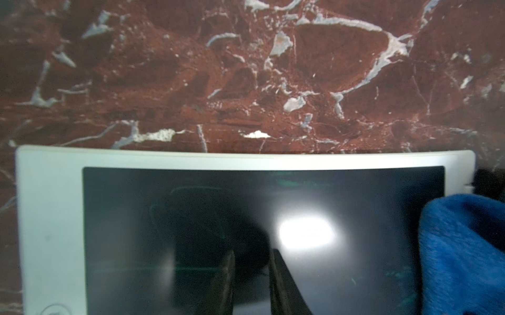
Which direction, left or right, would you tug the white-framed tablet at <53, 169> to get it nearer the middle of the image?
Right

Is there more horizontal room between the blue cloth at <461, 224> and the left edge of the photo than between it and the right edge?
Yes

